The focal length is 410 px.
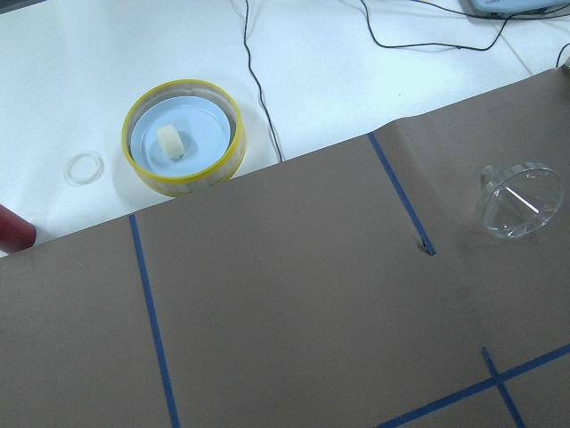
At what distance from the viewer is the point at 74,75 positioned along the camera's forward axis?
2.847ft

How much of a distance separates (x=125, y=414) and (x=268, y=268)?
26.0cm

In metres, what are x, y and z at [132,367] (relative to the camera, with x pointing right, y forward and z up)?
(-0.202, 0.545, -0.200)

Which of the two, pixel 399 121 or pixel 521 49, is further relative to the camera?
pixel 521 49

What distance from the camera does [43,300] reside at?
0.588 m

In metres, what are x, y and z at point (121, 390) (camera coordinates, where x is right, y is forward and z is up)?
(-0.212, 0.534, -0.226)

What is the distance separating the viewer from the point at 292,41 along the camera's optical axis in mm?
891

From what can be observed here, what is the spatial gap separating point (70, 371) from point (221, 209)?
29.8 cm

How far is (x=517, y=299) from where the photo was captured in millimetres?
557

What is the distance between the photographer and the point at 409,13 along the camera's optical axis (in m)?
0.908

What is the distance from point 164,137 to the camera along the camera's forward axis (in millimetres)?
728

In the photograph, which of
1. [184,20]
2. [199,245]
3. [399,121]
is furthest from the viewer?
[184,20]

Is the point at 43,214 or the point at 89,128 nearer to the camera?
the point at 43,214

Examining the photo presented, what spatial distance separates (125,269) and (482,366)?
502 millimetres

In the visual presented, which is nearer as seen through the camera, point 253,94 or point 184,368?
point 184,368

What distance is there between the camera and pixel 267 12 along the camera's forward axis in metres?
0.929

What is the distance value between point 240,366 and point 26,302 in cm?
32.3

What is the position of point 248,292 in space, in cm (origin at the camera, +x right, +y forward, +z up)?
(-5.0, 57.7, -10.8)

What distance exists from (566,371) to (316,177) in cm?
41.8

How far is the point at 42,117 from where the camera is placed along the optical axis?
829 millimetres

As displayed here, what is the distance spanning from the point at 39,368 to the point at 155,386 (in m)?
0.162

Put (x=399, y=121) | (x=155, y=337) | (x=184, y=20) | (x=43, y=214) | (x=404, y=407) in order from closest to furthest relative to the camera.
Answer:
(x=404, y=407) < (x=155, y=337) < (x=399, y=121) < (x=43, y=214) < (x=184, y=20)

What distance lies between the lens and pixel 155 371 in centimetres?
54.2
